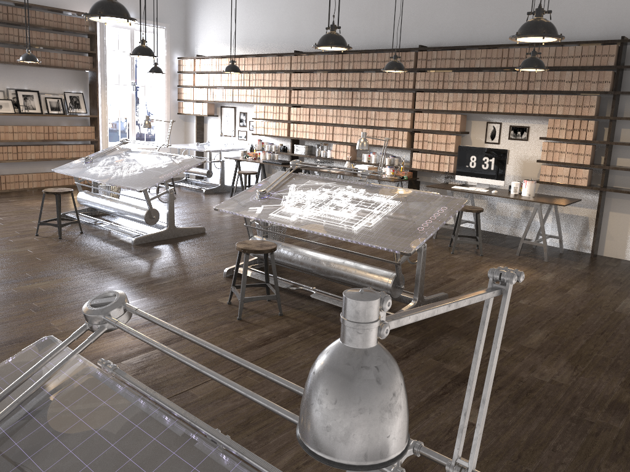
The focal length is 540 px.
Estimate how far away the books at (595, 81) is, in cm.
613.7
